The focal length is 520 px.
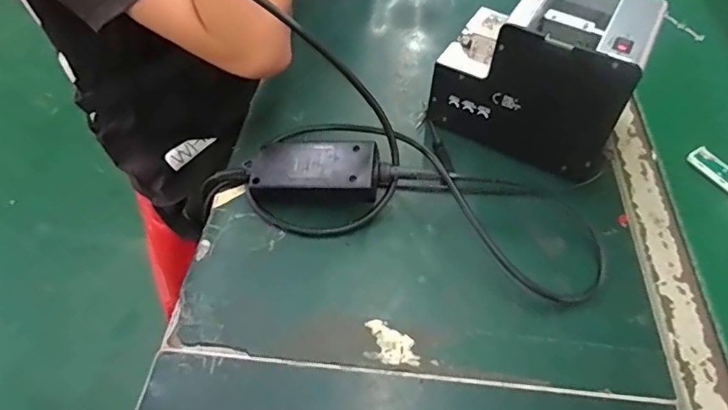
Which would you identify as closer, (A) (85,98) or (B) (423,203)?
(B) (423,203)

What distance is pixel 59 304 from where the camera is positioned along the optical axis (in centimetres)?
128.5

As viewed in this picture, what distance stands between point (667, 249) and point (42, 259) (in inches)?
54.76

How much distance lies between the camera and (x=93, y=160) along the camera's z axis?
1486mm

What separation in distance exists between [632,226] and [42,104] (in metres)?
1.640

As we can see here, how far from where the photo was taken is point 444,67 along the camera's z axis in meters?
0.522

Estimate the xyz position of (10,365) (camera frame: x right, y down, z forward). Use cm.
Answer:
(-78.7, 35.6, 119.3)

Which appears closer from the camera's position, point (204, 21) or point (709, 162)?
point (204, 21)

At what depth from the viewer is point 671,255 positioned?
481 mm

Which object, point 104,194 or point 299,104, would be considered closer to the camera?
point 299,104

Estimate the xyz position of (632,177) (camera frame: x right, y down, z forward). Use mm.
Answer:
(281, -29, 540)

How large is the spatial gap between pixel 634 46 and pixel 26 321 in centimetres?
136.7

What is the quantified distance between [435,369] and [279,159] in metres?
0.234

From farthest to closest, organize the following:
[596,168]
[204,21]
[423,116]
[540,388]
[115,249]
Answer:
[115,249] > [423,116] > [596,168] > [204,21] > [540,388]

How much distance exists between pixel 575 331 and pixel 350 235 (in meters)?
0.211

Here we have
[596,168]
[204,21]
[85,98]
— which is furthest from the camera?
[85,98]

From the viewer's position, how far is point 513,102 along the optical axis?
20.04 inches

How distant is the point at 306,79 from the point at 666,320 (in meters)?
0.447

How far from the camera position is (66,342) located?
1.235 metres

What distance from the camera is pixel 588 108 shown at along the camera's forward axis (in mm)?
474

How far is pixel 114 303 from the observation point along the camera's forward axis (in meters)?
1.290

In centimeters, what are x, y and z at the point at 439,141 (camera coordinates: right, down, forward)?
(8.1, -6.7, 55.3)

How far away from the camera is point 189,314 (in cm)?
43.3
